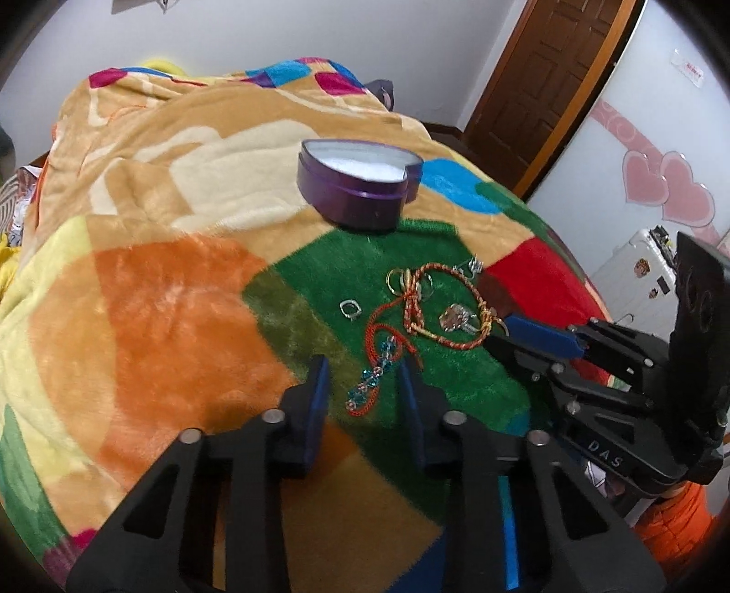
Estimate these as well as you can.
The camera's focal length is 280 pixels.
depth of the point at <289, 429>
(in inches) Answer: 2.9 inches.
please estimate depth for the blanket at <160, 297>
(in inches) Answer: 3.9 inches.
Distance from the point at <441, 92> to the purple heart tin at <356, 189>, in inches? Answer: 78.9 inches.
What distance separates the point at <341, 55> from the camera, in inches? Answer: 42.1 inches.
